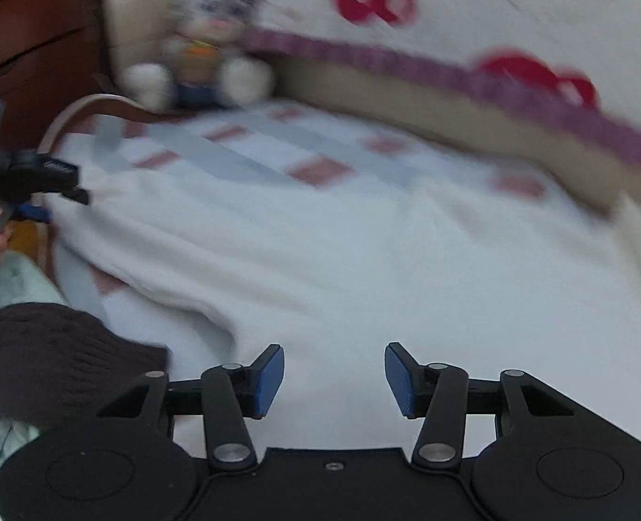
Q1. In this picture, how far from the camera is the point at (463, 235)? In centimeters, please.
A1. about 27.3 cm

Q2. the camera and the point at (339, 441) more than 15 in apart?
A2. no

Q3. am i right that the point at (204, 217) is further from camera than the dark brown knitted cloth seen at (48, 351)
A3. yes

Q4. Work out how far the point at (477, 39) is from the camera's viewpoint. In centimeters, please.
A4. about 37.5 cm

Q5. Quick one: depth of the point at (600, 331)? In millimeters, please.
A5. about 202 mm

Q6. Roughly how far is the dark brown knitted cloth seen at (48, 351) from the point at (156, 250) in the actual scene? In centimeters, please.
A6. about 16.1 cm

